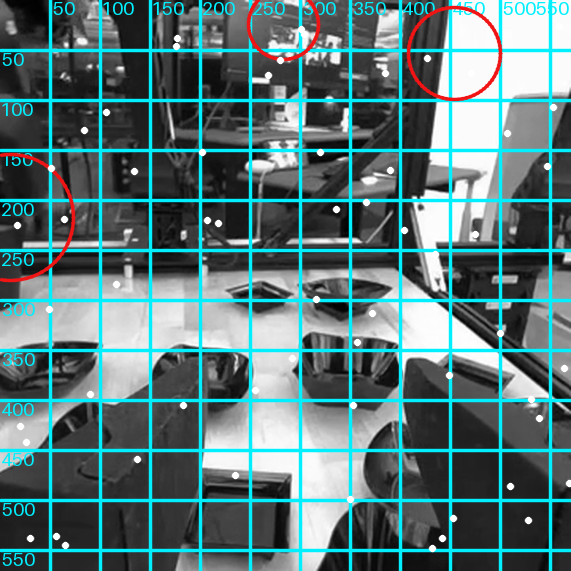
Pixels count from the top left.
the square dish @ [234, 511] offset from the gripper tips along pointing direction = 0.153 m
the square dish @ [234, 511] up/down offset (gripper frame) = down 0.179 m
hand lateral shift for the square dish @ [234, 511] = left 0.029 m
